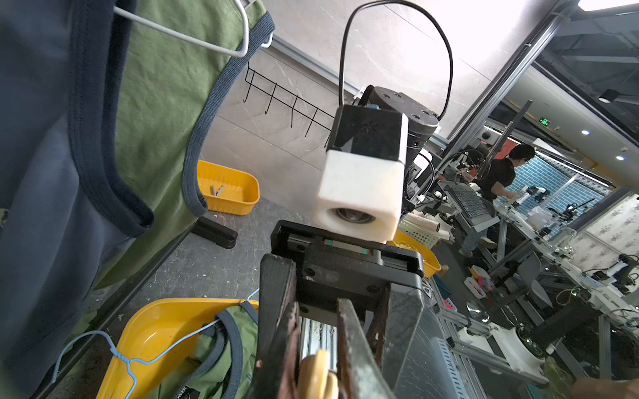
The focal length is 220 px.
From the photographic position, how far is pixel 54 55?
0.457 ft

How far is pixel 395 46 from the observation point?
66.0cm

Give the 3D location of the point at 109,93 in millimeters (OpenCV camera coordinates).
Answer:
(-155, -68, 166)

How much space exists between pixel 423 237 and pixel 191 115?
3.522 feet

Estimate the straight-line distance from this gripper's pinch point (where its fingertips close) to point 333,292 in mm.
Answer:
49

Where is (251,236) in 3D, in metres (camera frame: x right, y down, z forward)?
(-0.210, 0.133, 0.696)

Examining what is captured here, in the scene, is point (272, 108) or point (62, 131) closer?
point (62, 131)

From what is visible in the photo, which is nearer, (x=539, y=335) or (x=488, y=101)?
(x=488, y=101)

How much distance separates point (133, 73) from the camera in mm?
217

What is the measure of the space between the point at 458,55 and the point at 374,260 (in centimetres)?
76.5

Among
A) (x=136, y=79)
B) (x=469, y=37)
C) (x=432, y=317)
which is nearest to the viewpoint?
(x=136, y=79)

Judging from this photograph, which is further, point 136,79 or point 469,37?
point 469,37

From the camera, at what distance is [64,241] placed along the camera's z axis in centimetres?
19.4

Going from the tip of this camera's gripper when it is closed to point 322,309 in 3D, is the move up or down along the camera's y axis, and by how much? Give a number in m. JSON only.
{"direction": "down", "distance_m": 0.023}

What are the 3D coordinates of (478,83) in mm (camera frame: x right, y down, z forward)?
(490, -308, 685)

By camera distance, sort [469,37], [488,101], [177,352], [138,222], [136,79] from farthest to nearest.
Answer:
[488,101] > [469,37] > [177,352] > [138,222] > [136,79]

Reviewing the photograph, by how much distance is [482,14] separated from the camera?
0.605m

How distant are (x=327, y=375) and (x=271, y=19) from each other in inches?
11.58

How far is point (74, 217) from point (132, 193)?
2.12 inches

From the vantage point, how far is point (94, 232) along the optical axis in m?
0.207

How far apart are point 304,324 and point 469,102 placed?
82.8 cm

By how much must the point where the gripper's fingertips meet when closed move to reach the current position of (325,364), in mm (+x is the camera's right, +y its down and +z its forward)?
(2, -3, -31)

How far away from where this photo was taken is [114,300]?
40.8 centimetres

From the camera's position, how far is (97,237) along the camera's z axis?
0.212m

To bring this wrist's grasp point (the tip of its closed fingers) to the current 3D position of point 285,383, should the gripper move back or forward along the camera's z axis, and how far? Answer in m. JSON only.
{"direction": "back", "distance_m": 0.041}

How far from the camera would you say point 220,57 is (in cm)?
23.6

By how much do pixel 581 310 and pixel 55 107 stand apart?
4.567 feet
